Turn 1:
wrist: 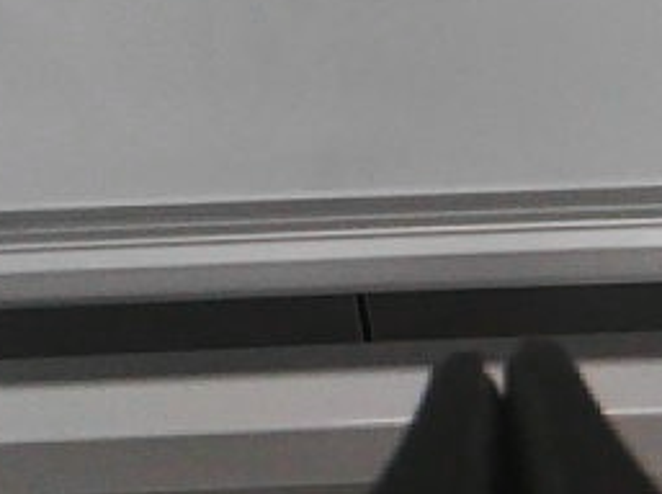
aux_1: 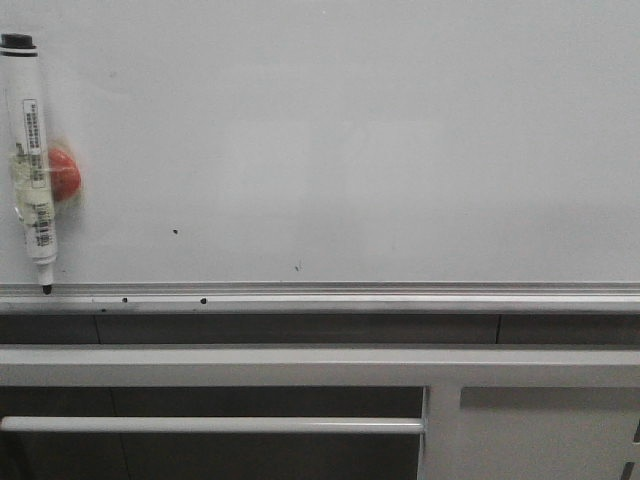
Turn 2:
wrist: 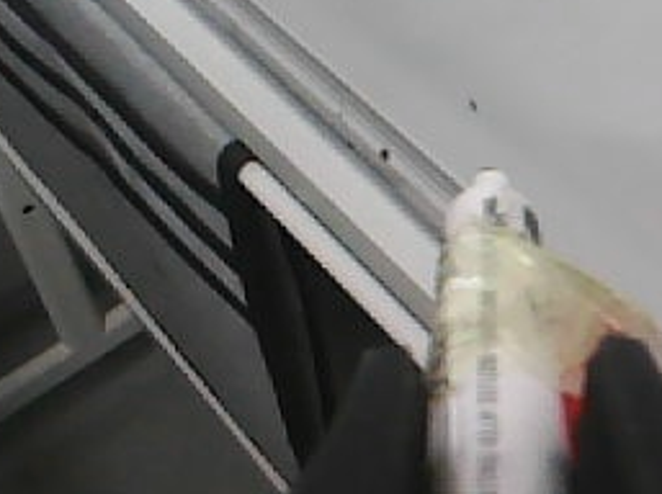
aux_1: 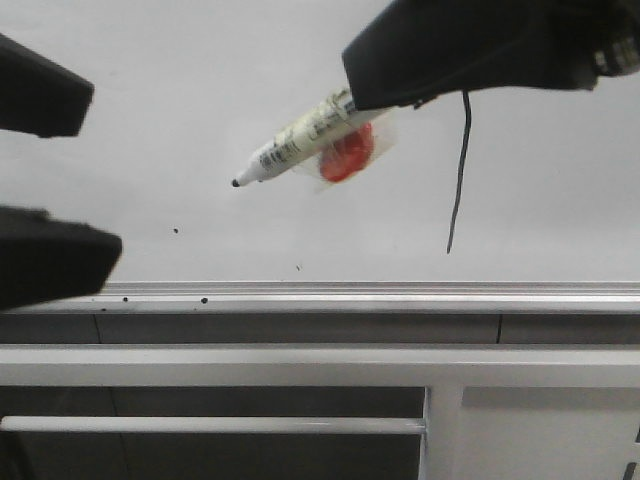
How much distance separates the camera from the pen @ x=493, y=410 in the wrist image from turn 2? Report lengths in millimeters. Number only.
104
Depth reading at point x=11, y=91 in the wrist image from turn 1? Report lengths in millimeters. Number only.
258
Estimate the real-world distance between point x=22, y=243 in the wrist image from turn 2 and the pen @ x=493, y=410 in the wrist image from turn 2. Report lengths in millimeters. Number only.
1076
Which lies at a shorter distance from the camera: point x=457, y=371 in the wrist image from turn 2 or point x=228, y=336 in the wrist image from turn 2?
point x=457, y=371 in the wrist image from turn 2
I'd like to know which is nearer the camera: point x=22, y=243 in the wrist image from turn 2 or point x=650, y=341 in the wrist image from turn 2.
point x=650, y=341 in the wrist image from turn 2
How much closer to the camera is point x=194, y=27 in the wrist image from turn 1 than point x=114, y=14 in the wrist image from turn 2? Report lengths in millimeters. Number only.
288
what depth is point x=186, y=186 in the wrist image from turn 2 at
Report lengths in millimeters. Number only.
549
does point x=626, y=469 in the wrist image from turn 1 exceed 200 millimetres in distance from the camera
No
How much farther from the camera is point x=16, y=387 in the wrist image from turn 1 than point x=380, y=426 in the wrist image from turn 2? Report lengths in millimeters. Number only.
165
